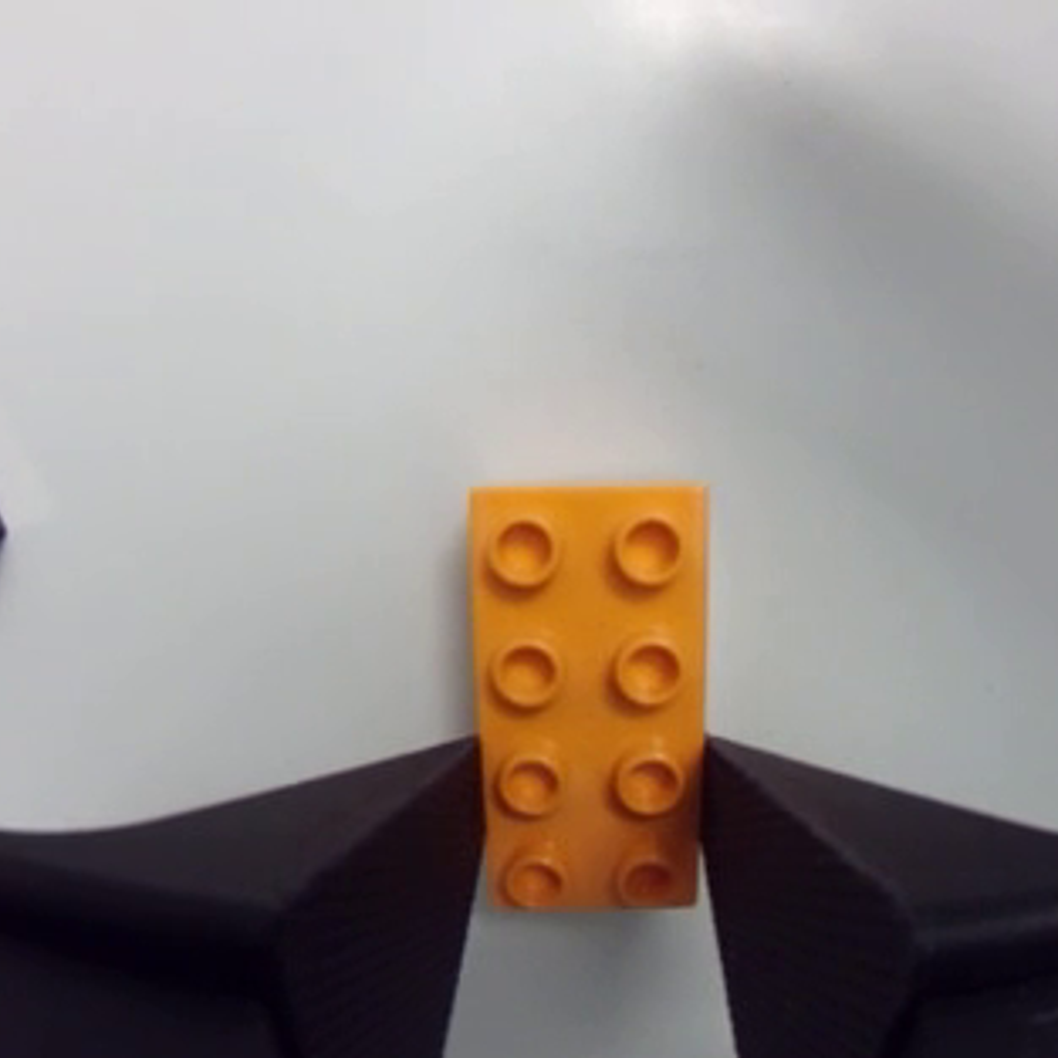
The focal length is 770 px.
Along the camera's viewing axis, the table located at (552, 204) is 11.3 cm out.
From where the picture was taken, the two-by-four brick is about 10.2 cm away.
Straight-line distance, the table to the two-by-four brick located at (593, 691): 7.4 cm.
